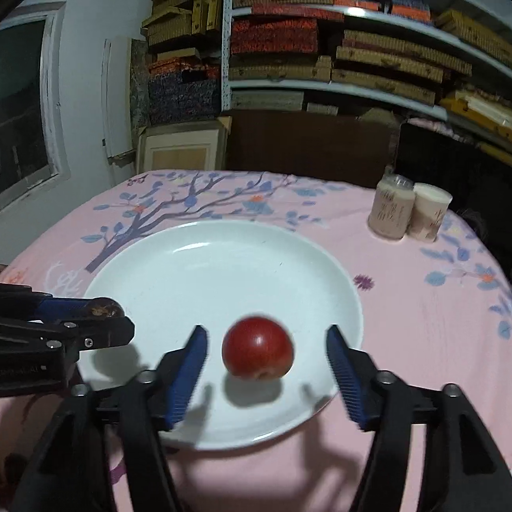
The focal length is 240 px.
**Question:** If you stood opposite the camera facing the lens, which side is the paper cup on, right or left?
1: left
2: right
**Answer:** 1

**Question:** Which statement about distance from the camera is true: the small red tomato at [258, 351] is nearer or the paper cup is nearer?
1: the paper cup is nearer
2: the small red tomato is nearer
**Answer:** 2

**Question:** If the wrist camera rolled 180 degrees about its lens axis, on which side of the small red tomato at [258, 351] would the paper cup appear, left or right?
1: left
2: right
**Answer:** 1

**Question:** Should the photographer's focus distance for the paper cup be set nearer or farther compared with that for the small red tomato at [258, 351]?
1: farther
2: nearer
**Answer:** 1

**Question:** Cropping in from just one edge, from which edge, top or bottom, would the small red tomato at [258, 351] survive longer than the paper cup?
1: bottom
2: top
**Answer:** 2

